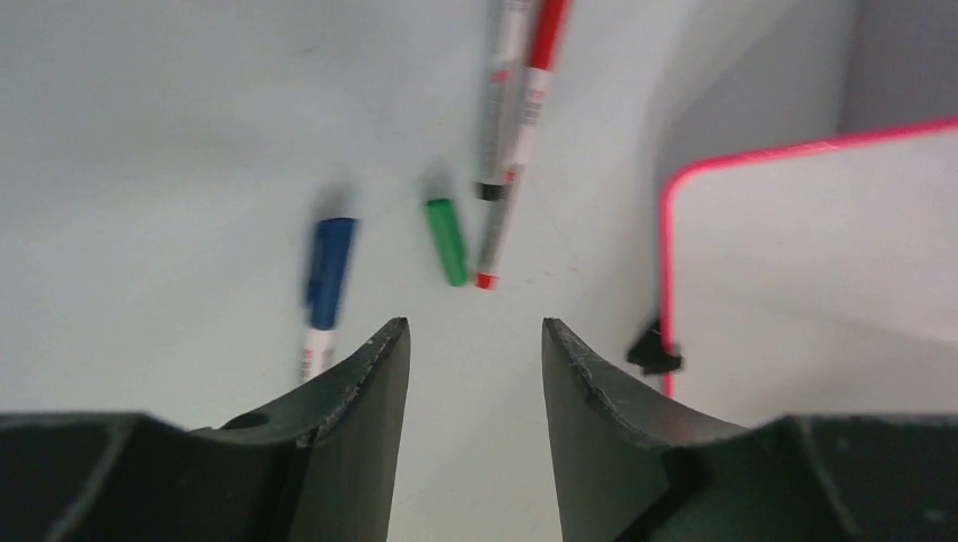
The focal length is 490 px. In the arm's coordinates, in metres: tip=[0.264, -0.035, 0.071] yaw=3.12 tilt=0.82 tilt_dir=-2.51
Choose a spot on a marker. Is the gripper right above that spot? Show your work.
Marker: at (337, 228)
Going straight down, the gripper lands at: (372, 270)
Gap right in the image ≈ -0.016 m
Gap up in the image ≈ 0.024 m
Image right, in the arm's axes = (cos(yaw), sin(yaw)) = (cos(3.12), sin(3.12)) = (-1.000, 0.022)
Image up, in the arm's axes = (-sin(yaw), cos(yaw)) = (-0.022, -1.000)
Move = gap right * image right + gap up * image up = -0.016 * (-1.000, 0.022) + 0.024 * (-0.022, -1.000) = (0.015, -0.024) m
New position = tip + move = (0.264, -0.035) + (0.015, -0.024) = (0.279, -0.059) m
Distance to move = sqrt(0.015^2 + (-0.024)^2) = 0.028 m
Lined up (within 0.02 m)? 0.028 >= 0.02, so no
